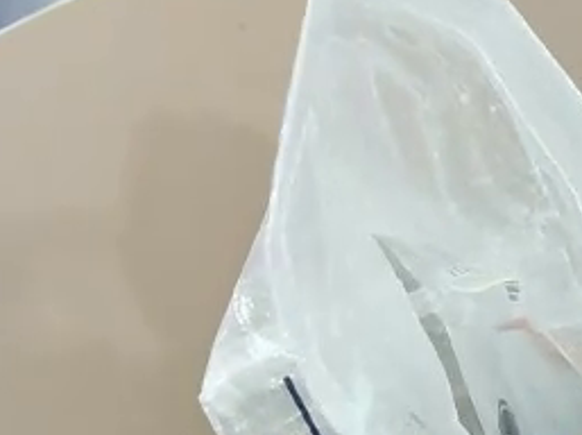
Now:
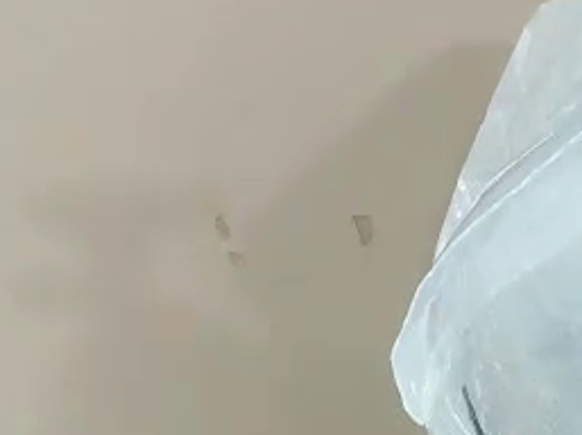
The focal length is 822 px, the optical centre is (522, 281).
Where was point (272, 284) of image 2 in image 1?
out of view
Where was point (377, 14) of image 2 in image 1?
out of view
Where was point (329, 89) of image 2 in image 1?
out of view
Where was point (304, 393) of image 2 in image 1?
out of view
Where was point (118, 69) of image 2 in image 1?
out of view
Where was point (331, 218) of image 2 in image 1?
out of view
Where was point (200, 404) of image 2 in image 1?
out of view
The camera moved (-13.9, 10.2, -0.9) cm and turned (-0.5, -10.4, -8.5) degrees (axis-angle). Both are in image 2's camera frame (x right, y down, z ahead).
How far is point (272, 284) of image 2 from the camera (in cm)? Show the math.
Same point in image 1: out of view, so can't triangulate
Depth ≈ 33.2 cm
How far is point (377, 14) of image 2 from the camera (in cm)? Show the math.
Same point in image 1: out of view, so can't triangulate
Depth ≈ 33.8 cm
